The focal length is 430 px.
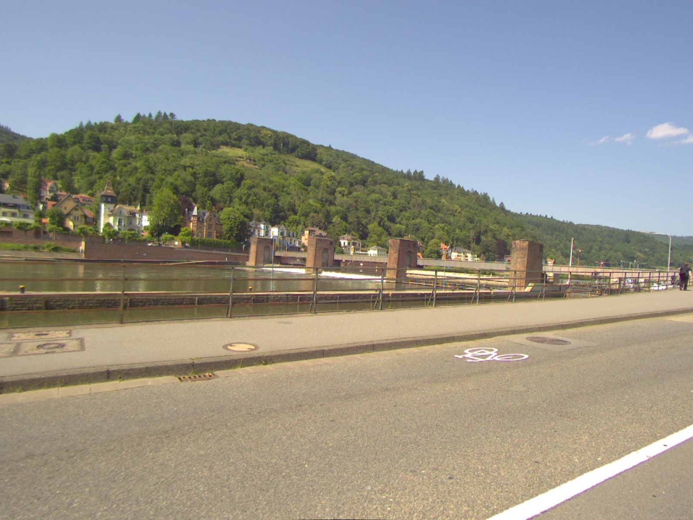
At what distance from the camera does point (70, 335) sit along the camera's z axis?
6.47 meters

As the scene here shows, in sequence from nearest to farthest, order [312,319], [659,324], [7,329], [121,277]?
1. [7,329]
2. [121,277]
3. [312,319]
4. [659,324]

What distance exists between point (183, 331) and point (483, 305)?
335 inches

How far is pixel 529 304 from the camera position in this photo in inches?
519

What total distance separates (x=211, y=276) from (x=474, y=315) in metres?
6.29

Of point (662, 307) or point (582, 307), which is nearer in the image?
point (582, 307)

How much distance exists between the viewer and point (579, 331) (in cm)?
997

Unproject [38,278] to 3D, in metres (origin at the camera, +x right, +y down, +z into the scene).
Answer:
(-5.00, 0.28, 6.90)

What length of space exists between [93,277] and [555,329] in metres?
9.85

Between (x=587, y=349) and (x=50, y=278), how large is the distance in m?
9.37

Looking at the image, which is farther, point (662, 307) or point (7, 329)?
point (662, 307)

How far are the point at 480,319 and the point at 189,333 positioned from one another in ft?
21.3

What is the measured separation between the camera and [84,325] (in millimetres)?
7210

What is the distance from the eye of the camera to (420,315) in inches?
394

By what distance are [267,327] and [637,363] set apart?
20.3 feet

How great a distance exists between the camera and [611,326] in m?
10.7

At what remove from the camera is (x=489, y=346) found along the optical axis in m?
7.90

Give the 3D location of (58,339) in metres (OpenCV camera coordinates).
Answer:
(-4.21, 1.11, 6.20)

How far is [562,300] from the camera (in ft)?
48.8

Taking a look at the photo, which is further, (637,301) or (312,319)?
(637,301)

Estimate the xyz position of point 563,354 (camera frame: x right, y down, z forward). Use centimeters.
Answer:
(370, 154, 728)

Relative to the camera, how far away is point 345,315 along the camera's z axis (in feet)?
31.0

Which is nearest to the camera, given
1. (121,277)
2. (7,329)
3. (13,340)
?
(13,340)
